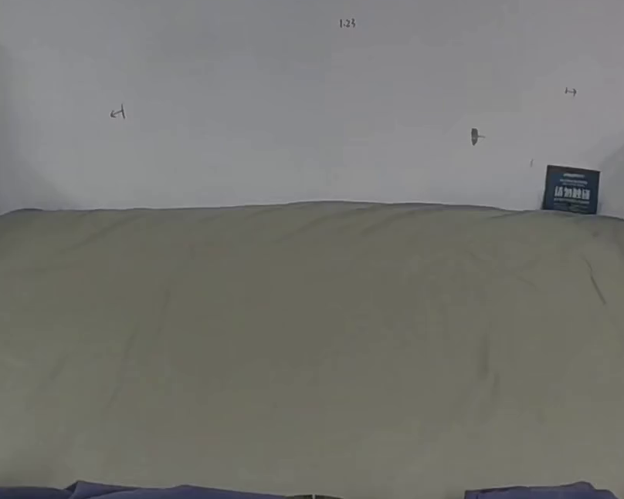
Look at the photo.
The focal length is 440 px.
Prompt: How far is the spot at pixel (361, 45) located from the spot at pixel (413, 111)?
1. 21.6 cm
2. 42.1 cm
Response: 1. 21.6 cm

Prompt: How far is the spot at pixel (413, 111) from me, looking through this camera?
1. 66.9 cm
2. 110.4 cm
Response: 2. 110.4 cm

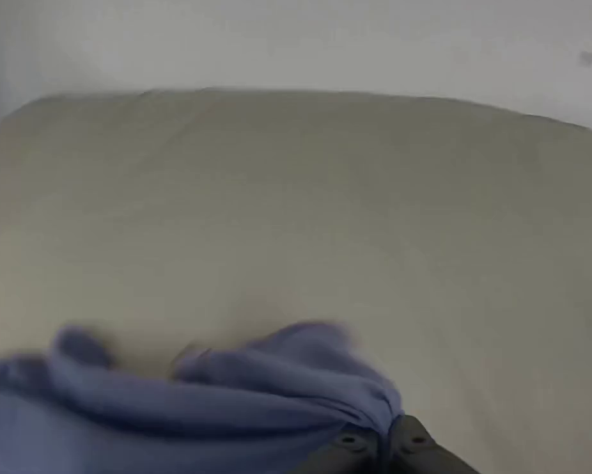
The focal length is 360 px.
Prompt: How far is the spot at pixel (416, 221) located from the spot at pixel (420, 176)?
1. 5.4 cm
2. 10.4 cm
Response: 2. 10.4 cm

Prompt: How far is the spot at pixel (357, 141) from me, looking through this camera?
1. 92.6 cm
2. 53.7 cm
3. 18.1 cm
4. 31.1 cm
Response: 2. 53.7 cm

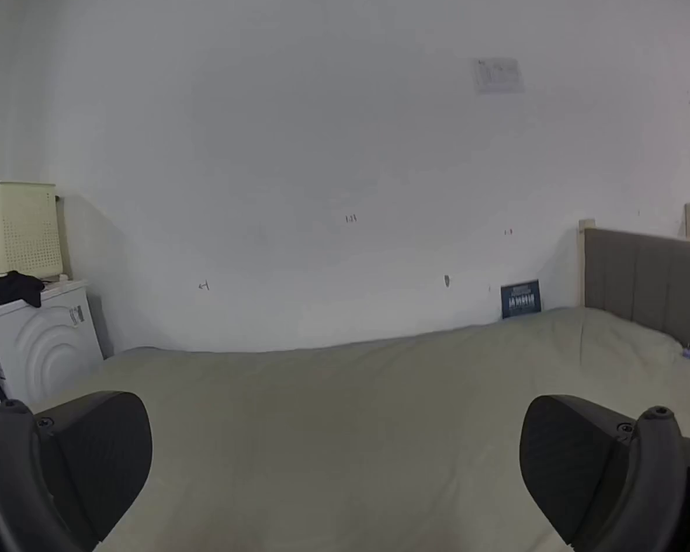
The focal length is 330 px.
Prompt: How far is the spot at pixel (275, 43) located from the spot at pixel (286, 409)?
1. 132.7 cm
2. 248.4 cm
Response: 1. 132.7 cm

Prompt: How far is the spot at pixel (291, 38) from me, looking through this camera?
1. 21.8 cm
2. 109.7 cm
3. 64.0 cm
4. 37.3 cm
Response: 2. 109.7 cm

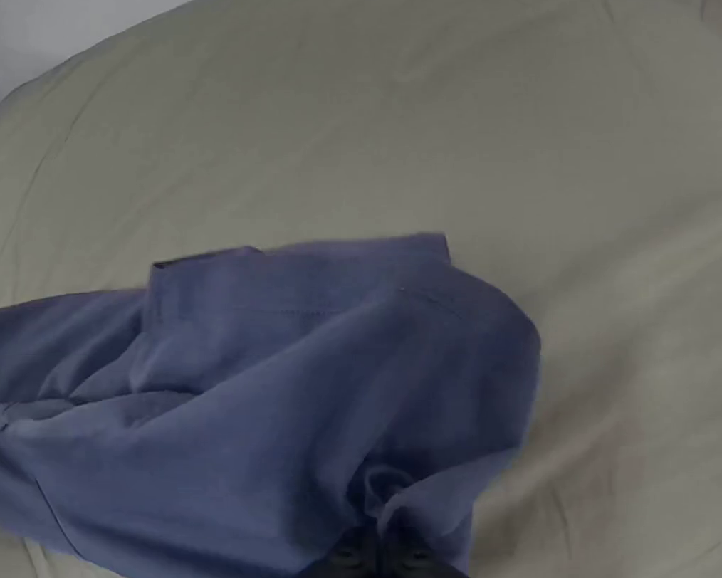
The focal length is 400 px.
Prompt: How far is the spot at pixel (473, 53) located from the spot at pixel (646, 319)?
1. 43.2 cm
2. 26.6 cm
Response: 2. 26.6 cm

Prompt: How far is the spot at pixel (184, 80) from me, looking through this camera?
1. 39.8 cm
2. 21.7 cm
3. 11.8 cm
Response: 1. 39.8 cm

